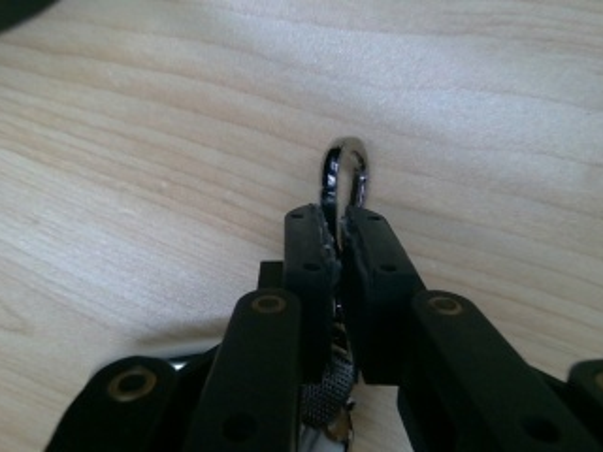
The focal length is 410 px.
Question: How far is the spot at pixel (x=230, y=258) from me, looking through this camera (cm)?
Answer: Roughly 12.3 centimeters.

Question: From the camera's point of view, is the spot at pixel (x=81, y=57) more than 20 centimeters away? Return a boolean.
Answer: False

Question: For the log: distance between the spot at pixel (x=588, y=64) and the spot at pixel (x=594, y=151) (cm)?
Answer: Roughly 2.5 centimeters.

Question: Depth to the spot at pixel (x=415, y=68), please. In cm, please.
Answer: Roughly 11.9 centimeters.

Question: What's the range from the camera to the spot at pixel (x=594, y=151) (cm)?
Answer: Roughly 11.8 centimeters.

